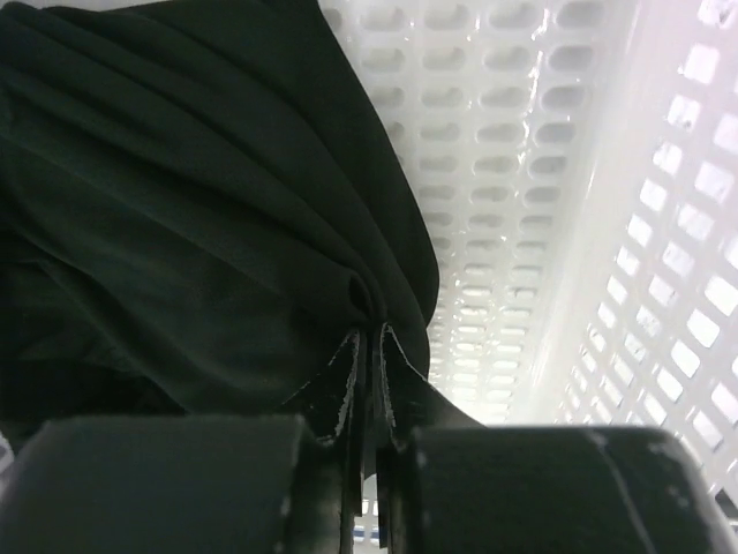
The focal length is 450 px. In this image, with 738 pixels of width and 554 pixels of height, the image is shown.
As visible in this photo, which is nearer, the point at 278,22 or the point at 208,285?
the point at 278,22

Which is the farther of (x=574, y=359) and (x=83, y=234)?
(x=574, y=359)

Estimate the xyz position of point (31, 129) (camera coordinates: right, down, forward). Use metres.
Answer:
(-0.089, -0.038, 0.115)

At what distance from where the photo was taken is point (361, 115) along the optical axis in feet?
0.413

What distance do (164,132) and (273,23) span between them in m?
0.039

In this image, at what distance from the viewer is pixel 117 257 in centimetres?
14.1

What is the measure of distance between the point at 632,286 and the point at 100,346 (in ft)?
0.629

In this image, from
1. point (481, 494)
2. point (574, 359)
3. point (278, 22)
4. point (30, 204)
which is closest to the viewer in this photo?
point (481, 494)

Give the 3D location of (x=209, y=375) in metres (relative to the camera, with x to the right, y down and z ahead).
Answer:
(-0.059, 0.035, 0.161)

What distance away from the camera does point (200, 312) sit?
146mm

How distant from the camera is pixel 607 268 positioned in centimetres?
14.2

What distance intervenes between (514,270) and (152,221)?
11.9cm

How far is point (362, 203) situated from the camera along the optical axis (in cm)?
13.5

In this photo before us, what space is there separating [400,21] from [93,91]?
0.262ft

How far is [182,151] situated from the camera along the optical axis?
118 mm

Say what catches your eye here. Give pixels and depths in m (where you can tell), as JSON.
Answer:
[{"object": "black t-shirt", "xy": [173, 208], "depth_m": 0.121}, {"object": "white mesh basket", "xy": [646, 232]}]

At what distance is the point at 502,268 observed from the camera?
0.519 ft

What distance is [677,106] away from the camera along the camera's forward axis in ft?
0.342
